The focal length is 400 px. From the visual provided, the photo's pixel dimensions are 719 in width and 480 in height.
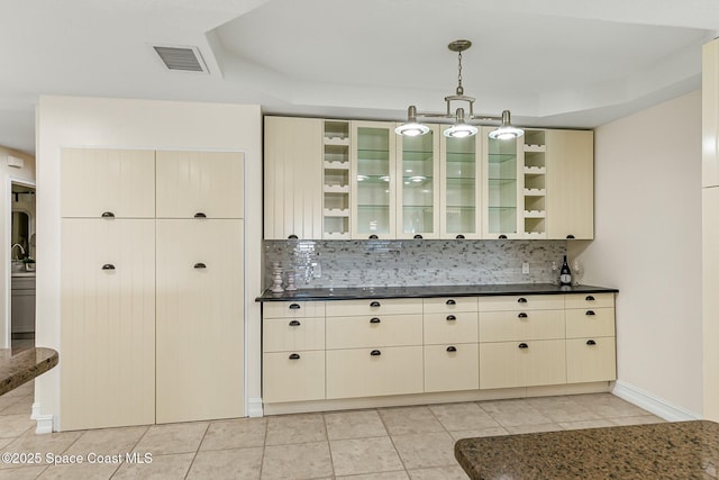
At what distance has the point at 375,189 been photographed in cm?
378

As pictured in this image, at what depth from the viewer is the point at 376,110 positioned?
346 cm

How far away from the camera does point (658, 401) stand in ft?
10.8

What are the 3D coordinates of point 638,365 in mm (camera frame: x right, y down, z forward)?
(2427, 1094, 3506)

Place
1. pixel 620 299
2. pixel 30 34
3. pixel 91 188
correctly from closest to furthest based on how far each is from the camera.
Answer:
pixel 30 34
pixel 91 188
pixel 620 299

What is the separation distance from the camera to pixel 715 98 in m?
2.10

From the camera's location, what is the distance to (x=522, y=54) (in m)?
2.82

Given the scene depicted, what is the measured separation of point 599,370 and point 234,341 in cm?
328

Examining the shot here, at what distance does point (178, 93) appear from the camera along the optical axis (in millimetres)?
3059

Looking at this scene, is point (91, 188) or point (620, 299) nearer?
point (91, 188)

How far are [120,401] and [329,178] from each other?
8.13ft

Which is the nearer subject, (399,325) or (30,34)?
(30,34)

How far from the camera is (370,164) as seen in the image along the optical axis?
376cm

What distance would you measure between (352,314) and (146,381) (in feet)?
5.56

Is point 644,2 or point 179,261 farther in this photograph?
point 179,261

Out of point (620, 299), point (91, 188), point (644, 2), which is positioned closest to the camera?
point (644, 2)

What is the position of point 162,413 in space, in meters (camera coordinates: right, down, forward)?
(-1.55, 1.36, 3.17)

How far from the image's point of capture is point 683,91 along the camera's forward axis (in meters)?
3.00

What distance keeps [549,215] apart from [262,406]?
3168 mm

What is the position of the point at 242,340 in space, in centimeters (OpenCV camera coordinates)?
(-96, 81, 328)

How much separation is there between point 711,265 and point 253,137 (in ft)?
10.3

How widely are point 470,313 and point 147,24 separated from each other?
3.07 metres

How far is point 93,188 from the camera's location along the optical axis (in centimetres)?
311
